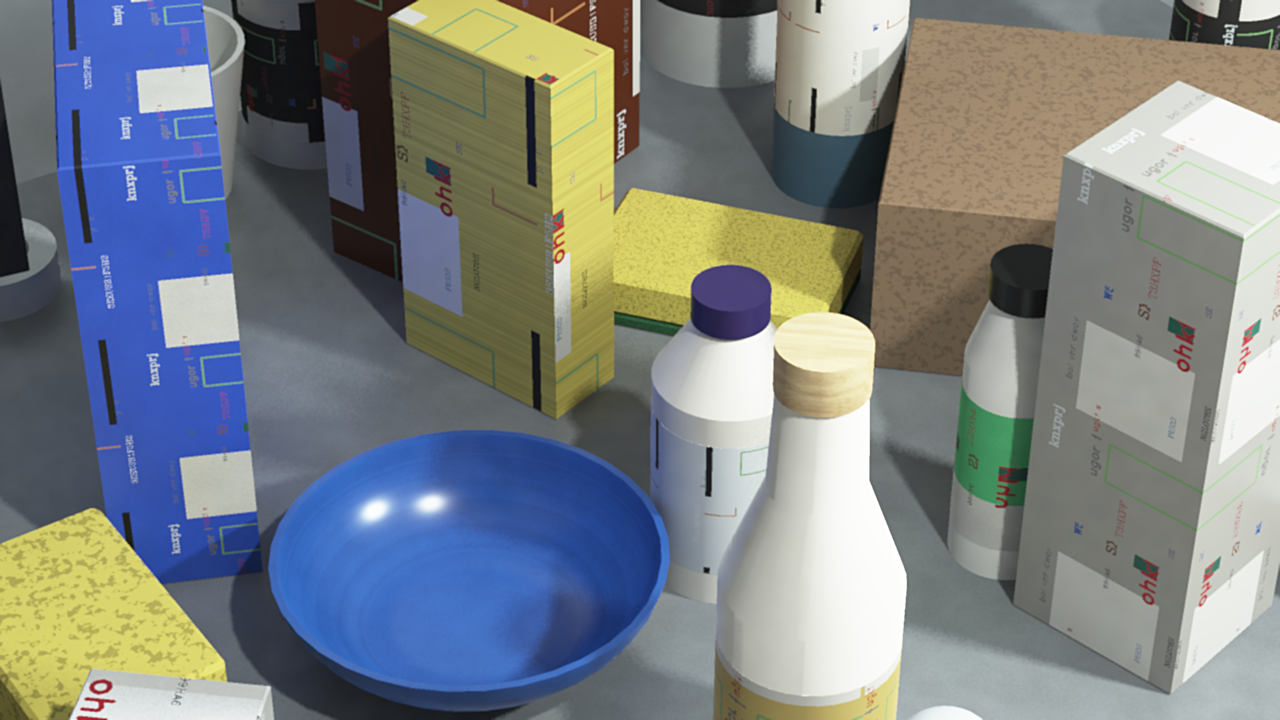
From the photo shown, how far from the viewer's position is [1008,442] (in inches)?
41.42

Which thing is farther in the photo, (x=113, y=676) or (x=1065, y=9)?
(x=1065, y=9)

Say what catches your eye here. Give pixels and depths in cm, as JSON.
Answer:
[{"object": "bottle", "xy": [999, 414], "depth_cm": 104.6}, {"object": "box", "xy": [1160, 390], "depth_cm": 97.4}]

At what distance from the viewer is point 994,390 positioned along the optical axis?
104.1cm

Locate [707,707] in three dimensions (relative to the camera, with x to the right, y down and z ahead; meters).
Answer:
(0.025, 0.129, 1.035)

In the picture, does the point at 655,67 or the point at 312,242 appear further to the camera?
the point at 655,67

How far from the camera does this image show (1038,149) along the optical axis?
118.6 centimetres

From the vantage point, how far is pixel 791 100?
4.203 feet

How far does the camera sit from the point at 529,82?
42.60 inches

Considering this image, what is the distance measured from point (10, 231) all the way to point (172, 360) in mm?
116

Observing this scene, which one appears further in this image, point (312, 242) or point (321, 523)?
point (312, 242)

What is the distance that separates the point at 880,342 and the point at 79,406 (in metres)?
0.342

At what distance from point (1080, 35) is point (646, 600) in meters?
0.381

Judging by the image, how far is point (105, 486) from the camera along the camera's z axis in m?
1.055

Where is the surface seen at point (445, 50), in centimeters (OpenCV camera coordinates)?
(-7.7, -12.3, 110.5)

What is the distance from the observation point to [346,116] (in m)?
1.219

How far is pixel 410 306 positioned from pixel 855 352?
1.348 feet

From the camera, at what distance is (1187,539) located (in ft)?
3.274
